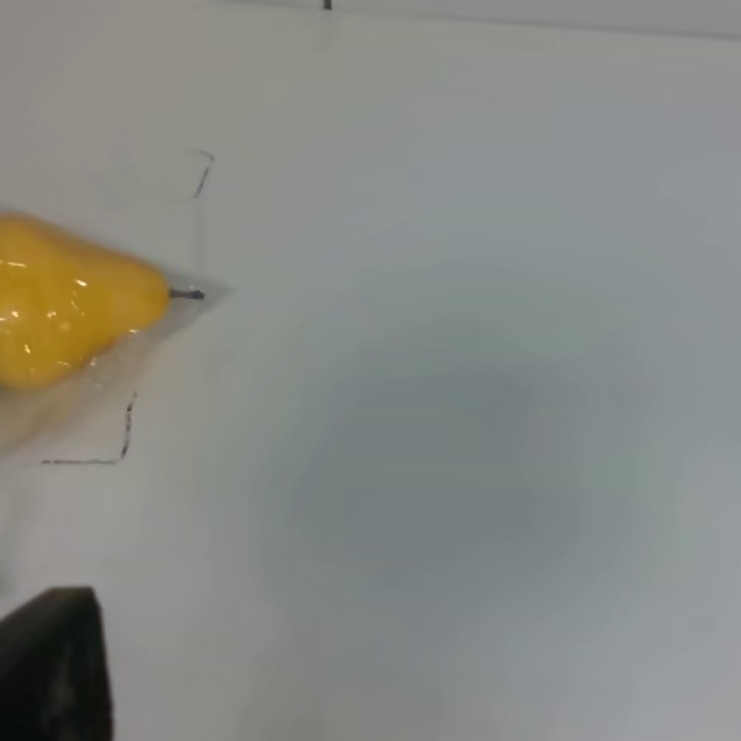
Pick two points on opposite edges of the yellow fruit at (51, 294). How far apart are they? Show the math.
Real size ~ 7.1 cm
Endpoints: (2, 215), (90, 356)
Size in the image = sqrt((90 - 2)**2 + (356 - 215)**2) = 166 px
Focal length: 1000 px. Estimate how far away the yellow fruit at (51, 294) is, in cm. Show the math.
Depth = focal length * real size / size in the image = 1000 * 7.1 / 166 = 42.8 cm
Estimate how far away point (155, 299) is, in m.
0.467
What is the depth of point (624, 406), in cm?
47.0
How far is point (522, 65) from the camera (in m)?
0.636
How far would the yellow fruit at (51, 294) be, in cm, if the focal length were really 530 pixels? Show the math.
Depth = focal length * real size / size in the image = 530 * 7.1 / 166 = 22.7 cm
